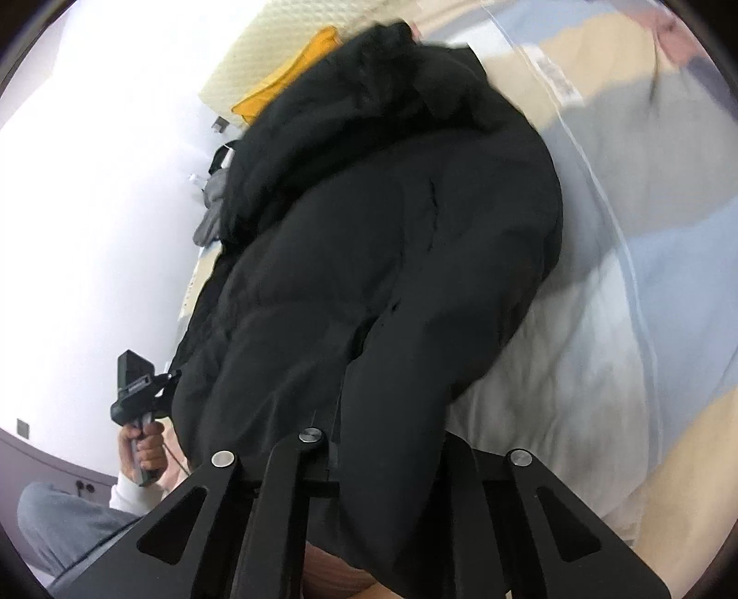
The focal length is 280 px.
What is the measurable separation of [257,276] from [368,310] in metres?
0.143

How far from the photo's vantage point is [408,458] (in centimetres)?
6.5

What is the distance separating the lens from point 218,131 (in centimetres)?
132.4

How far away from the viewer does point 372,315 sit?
0.595ft

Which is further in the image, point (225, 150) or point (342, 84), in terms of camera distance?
point (225, 150)

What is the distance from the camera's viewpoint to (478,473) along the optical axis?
62 millimetres

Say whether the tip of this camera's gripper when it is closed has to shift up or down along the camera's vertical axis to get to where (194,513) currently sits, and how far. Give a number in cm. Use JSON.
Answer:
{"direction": "down", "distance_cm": 1.8}

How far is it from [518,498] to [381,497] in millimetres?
35

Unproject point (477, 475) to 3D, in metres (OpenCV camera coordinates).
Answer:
(0.029, 0.045, 0.061)

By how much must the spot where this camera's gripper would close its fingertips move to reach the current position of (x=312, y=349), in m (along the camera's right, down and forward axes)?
(-0.037, -0.007, 0.059)

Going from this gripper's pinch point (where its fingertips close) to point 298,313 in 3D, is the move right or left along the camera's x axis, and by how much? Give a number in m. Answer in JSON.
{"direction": "left", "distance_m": 0.053}

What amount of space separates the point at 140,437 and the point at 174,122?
6.114 feet

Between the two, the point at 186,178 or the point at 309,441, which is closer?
the point at 309,441

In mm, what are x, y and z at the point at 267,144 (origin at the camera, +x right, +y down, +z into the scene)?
(-122, -199, 292)

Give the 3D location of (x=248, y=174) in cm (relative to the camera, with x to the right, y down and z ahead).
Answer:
(-15.9, -17.9, 32.9)

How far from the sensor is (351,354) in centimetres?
17.1

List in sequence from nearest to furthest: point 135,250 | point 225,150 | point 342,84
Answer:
1. point 342,84
2. point 135,250
3. point 225,150

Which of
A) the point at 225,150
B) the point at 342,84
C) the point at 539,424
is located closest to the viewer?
the point at 539,424

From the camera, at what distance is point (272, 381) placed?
191 millimetres

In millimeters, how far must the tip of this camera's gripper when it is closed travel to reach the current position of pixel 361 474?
63

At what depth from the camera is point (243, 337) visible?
237mm

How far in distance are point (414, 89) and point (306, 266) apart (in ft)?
0.633

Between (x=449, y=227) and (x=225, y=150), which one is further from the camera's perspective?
(x=225, y=150)

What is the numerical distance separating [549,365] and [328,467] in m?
0.116

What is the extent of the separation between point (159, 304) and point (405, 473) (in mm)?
1655

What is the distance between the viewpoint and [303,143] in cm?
26.6

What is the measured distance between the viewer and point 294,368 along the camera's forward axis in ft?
0.611
